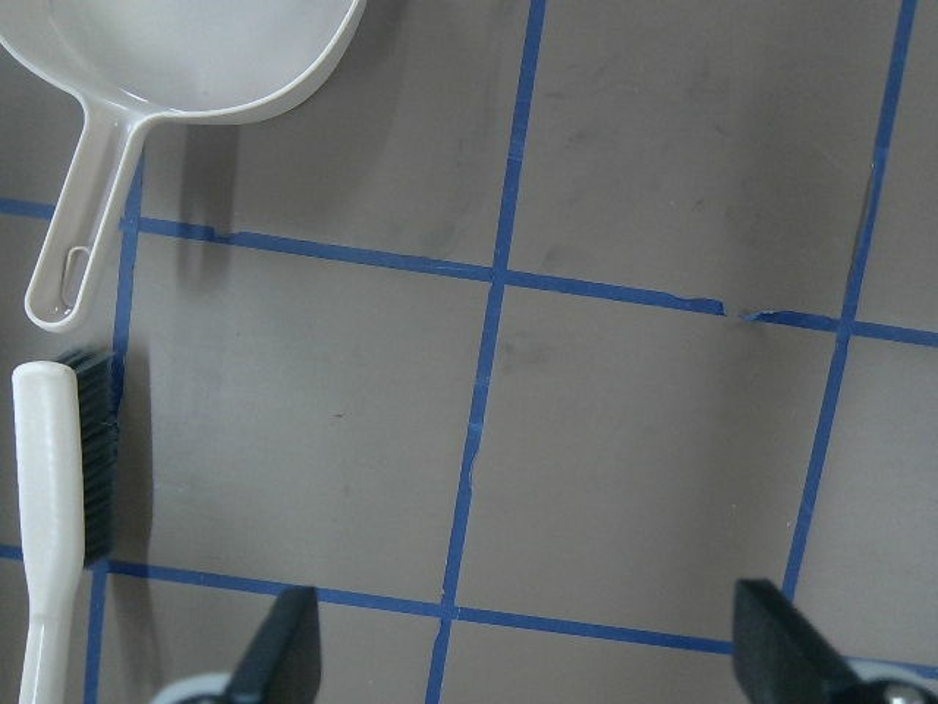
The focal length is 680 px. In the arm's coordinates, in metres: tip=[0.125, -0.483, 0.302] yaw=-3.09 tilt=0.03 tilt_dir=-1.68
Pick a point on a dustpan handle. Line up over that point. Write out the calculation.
Dustpan handle: at (85, 220)
Where the gripper would land: (489, 409)
Error right in the picture ≈ -0.241 m
Error up in the picture ≈ 0.127 m
Picture right, in the arm's axes = (cos(yaw), sin(yaw)) = (cos(-3.09), sin(-3.09)) = (-0.999, -0.052)
Picture up, in the arm's axes = (-sin(yaw), cos(yaw)) = (0.052, -0.999)
Move = error right · picture right + error up · picture up = -0.241 · (-0.999, -0.052) + 0.127 · (0.052, -0.999) = (0.247, -0.114) m
Target = tip + move = (0.125, -0.483) + (0.247, -0.114) = (0.372, -0.597) m
Distance to move = √(0.247² + (-0.114)²) = 0.272 m
Already lined up (within 0.02 m)? 0.272 ≥ 0.02, so no
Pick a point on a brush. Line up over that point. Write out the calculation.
Brush: at (66, 424)
Where the gripper would land: (489, 409)
Error right in the picture ≈ -0.256 m
Error up in the picture ≈ 0.004 m
Picture right, in the arm's axes = (cos(yaw), sin(yaw)) = (cos(-3.09), sin(-3.09)) = (-0.999, -0.052)
Picture up, in the arm's axes = (-sin(yaw), cos(yaw)) = (0.052, -0.999)
Move = error right · picture right + error up · picture up = -0.256 · (-0.999, -0.052) + 0.004 · (0.052, -0.999) = (0.256, 0.009) m
Target = tip + move = (0.125, -0.483) + (0.256, 0.009) = (0.381, -0.474) m
Distance to move = √(0.256² + 0.009²) = 0.256 m
Already lined up (within 0.02 m)? 0.256 ≥ 0.02, so no
